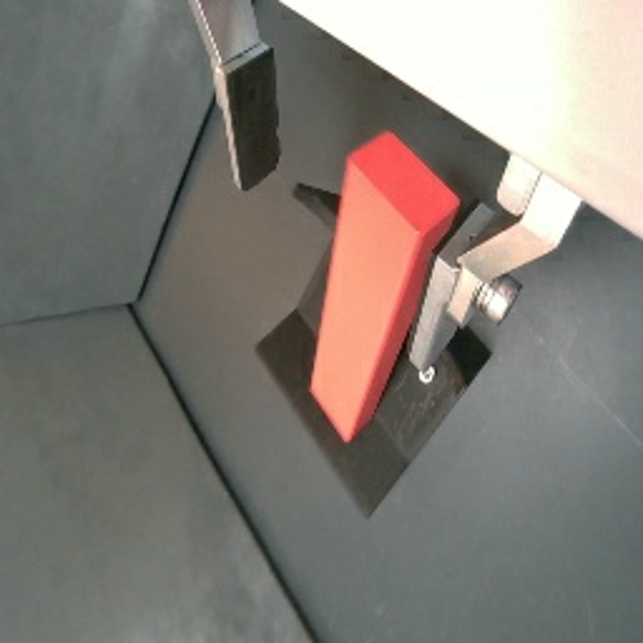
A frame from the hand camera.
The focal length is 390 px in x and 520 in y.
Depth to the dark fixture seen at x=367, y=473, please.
26.1 centimetres.
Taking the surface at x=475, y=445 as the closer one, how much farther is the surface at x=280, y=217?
6.7 centimetres.
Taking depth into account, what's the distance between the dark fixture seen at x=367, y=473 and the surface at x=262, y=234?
16.6 centimetres.
